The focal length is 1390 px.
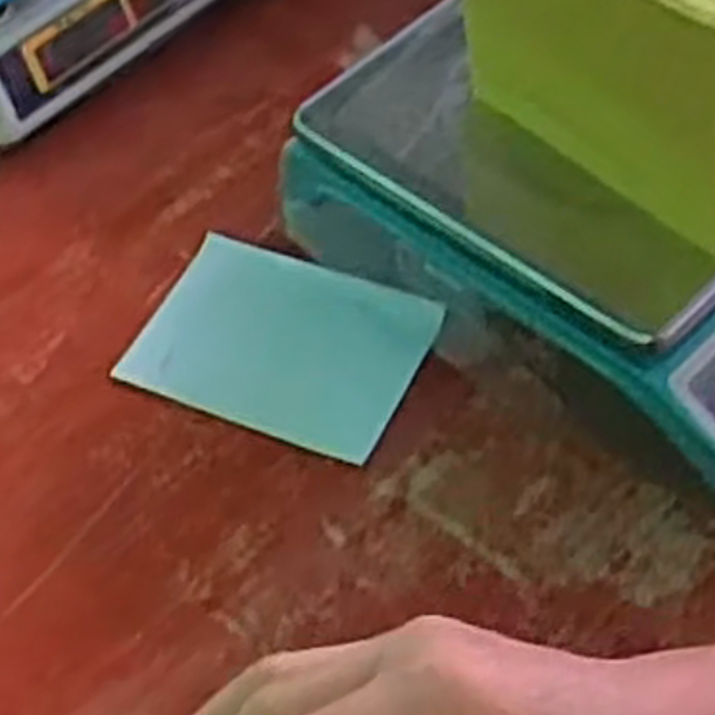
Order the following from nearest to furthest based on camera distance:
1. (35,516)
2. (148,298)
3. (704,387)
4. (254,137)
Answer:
1. (704,387)
2. (35,516)
3. (148,298)
4. (254,137)

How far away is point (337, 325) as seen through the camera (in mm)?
744

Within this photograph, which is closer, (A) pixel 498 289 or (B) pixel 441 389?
(A) pixel 498 289

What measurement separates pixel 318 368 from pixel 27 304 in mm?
172

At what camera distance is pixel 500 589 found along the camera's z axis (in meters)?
0.634

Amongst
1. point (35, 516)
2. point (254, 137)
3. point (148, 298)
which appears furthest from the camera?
point (254, 137)

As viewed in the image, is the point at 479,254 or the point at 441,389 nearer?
the point at 479,254

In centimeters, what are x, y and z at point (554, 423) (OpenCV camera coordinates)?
(9.7, 3.3, 69.3)

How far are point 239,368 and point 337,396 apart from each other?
5.4 centimetres

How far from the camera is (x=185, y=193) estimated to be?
2.713 feet

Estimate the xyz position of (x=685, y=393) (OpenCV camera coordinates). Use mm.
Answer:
(143, 16, 615)

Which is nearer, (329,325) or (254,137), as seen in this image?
(329,325)

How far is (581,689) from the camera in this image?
38.7 centimetres

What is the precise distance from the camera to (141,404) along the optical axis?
0.724 meters

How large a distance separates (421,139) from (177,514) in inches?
8.73

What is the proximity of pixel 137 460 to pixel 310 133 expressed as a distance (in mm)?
186

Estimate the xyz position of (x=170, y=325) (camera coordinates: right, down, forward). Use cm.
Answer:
(-10.0, -1.7, 73.8)

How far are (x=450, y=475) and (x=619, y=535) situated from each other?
0.086 m

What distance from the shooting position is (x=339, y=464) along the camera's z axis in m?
0.696

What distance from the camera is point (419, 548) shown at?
2.146 ft

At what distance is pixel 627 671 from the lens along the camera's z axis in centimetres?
40.2

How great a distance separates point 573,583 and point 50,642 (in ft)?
0.793

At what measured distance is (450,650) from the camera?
0.385 metres
